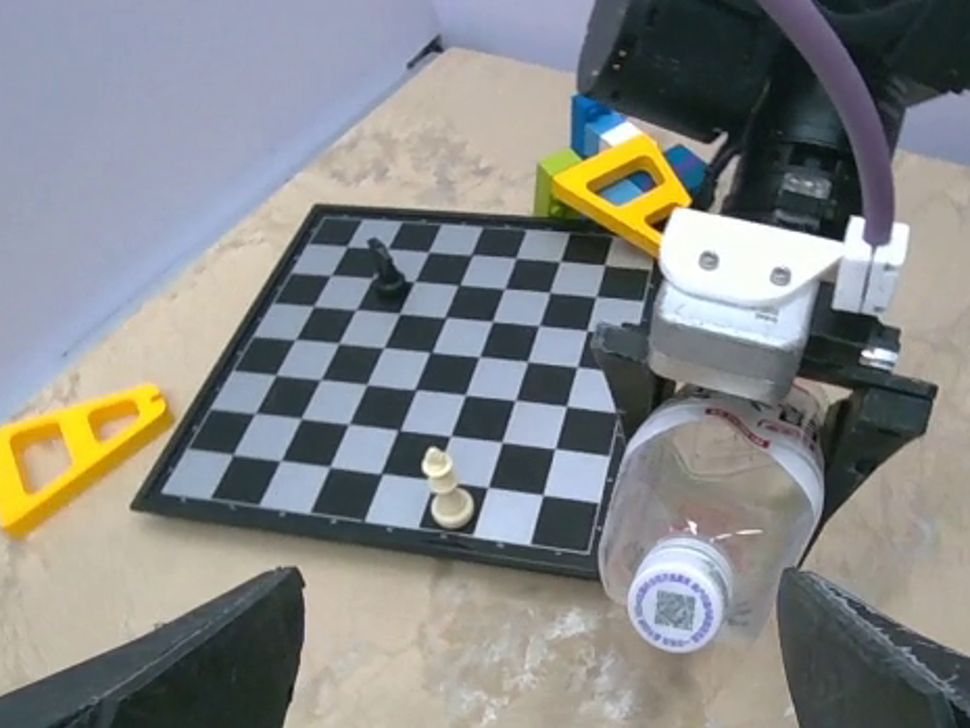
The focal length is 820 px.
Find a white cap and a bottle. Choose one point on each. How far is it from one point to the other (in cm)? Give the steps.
White cap: pixel (683, 583), depth ≈ 24.1 cm
Bottle: pixel (716, 505), depth ≈ 28.0 cm
Gap in the image plane ≈ 2.6 cm
Depth gap = 28.0 - 24.1 = 3.9 cm
Total distance = √(gap in the image plane² + depth gap²) = √(2.6² + 3.9²) = 4.7 cm
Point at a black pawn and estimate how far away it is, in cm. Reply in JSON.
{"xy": [391, 286], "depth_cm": 61.8}
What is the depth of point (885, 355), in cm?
26.8
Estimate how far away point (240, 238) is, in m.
0.715
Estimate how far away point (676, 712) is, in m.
0.441
